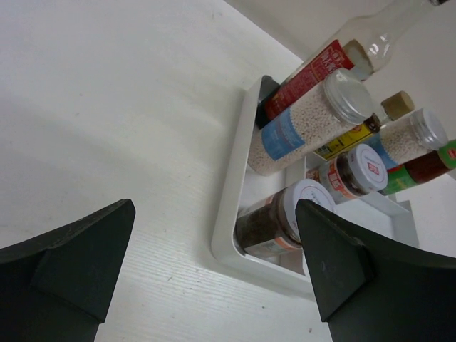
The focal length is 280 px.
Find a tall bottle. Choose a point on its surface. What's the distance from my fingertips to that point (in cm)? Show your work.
Where the fingertips would meet: at (213, 206), depth ≈ 14.9 cm
Tall bottle: at (360, 48), depth ≈ 28.2 cm
Forward = object depth - fingertip depth = 28.2 - 14.9 = 13.3 cm
Right of the fingertips ≈ 14.6 cm
Down from the fingertips ≈ -14.7 cm
Total distance = √(forward² + right² + down²) = √(13.3² + 14.6² + (-14.7)²) = 24.6 cm
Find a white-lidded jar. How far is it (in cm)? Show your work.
Position in the image: (357, 174)
Edges: (338, 156), (359, 196)
Size in the image = √((359 - 338)² + (196 - 156)²) = 45 px
Physical size ≈ 5.6 cm
Depth = focal length · physical size / size in the image = 280 · 5.6 / 45 = 34.8 cm
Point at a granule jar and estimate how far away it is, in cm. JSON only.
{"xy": [338, 105], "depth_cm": 25.9}
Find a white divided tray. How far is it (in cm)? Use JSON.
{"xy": [377, 213], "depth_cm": 48.7}
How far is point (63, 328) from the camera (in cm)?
8.7
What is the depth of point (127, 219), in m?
0.142
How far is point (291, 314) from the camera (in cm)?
31.2
